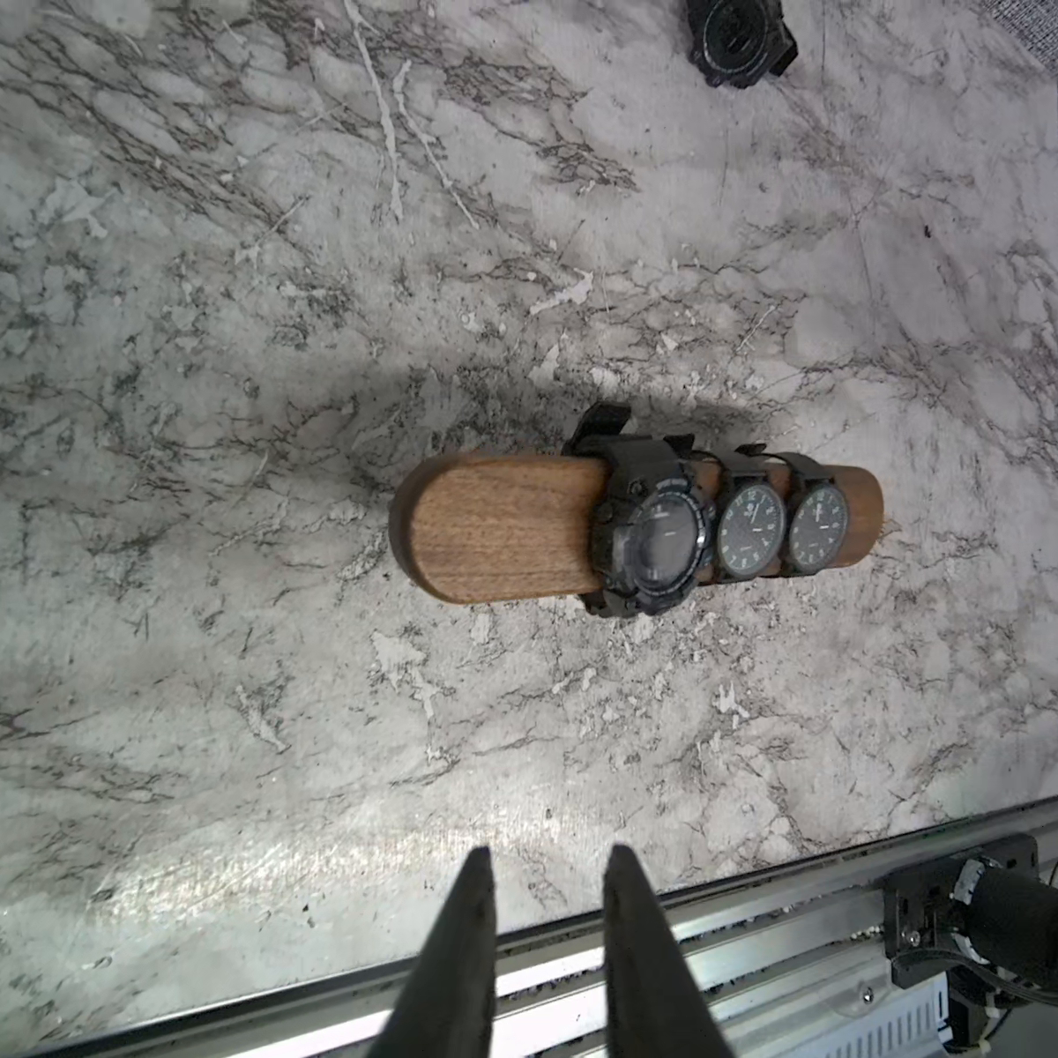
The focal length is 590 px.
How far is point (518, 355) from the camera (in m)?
0.303
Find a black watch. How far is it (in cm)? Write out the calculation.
Pixel: (818, 512)
Opposite edges: (807, 457), (820, 571)
Size in pixels = √((820 - 807)² + (571 - 457)²) = 115 px
True size ≈ 5.1 cm
Depth = focal length × true size / size in pixels = 590 × 5.1 / 115 = 26.2 cm
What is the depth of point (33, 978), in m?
0.201
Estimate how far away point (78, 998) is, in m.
0.207
